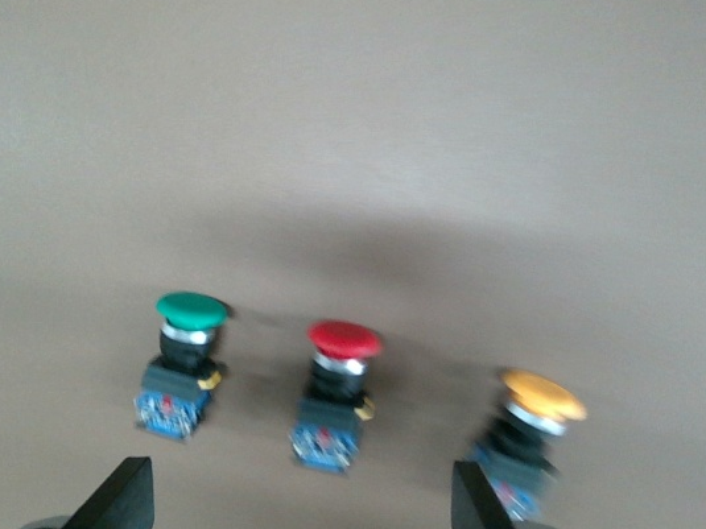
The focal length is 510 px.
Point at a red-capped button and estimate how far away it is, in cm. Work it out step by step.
Position in the image: (339, 339)
Endpoints: (310, 340), (379, 340)
Span in pixels = 379 - 310 = 69 px
Physical span ~ 3.8 cm
Depth = focal length * physical span / span in pixels = 510 * 3.8 / 69 = 28.1 cm
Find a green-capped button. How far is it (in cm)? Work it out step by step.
Position in the image: (189, 311)
Endpoints: (157, 311), (226, 311)
Span in pixels = 226 - 157 = 69 px
Physical span ~ 3.7 cm
Depth = focal length * physical span / span in pixels = 510 * 3.7 / 69 = 27.3 cm
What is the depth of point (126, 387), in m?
0.318
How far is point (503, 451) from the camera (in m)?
0.274
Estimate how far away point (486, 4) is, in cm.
26.0
